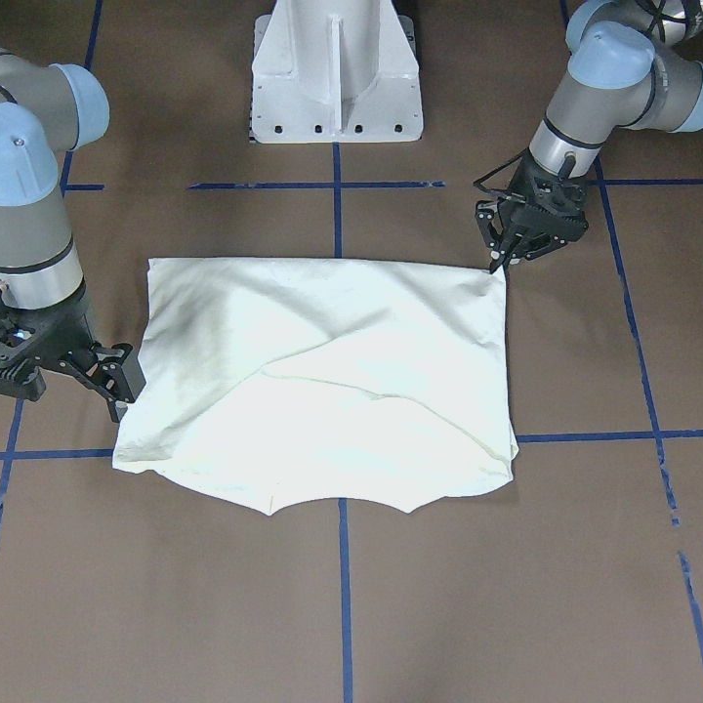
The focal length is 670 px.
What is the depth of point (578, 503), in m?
0.815
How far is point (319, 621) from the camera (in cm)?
75.0
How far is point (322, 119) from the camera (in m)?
1.029
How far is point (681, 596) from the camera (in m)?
0.776
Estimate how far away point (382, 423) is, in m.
0.837
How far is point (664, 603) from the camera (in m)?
0.769
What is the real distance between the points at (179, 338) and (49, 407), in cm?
18.1
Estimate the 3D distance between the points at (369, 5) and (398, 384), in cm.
52.4
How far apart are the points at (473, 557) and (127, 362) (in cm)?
43.8
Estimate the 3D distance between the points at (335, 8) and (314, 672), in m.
0.820
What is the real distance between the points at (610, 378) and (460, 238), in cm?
28.5
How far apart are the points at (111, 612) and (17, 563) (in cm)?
12.2
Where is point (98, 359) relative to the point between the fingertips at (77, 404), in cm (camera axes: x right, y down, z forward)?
5.4, -4.8, -7.5
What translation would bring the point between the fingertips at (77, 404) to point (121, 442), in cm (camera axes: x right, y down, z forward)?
1.0, 5.2, 9.1
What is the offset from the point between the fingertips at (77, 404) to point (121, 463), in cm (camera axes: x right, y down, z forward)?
1.5, 7.5, 8.0
